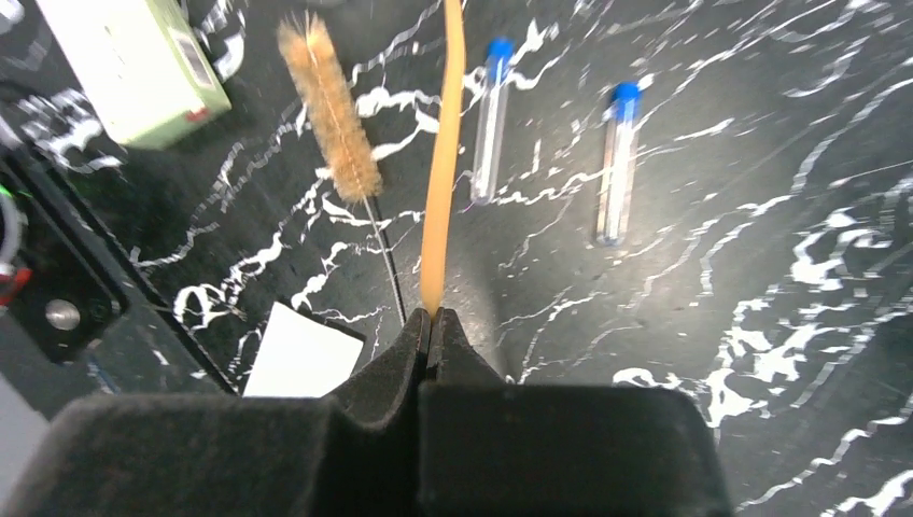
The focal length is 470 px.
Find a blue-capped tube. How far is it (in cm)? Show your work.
Position in the image: (492, 107)
Endpoints: (481, 204), (501, 38)
Apparent span = sqrt((501 - 481)^2 + (204 - 38)^2) = 167 px
Real span: about 8.6 cm
Depth = focal length * real span / apparent span = 470 * 8.6 / 167 = 24.2 cm
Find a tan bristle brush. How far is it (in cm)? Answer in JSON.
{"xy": [306, 43], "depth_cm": 23.9}
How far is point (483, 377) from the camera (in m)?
0.088
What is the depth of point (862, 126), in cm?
23.4
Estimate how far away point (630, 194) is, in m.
0.252
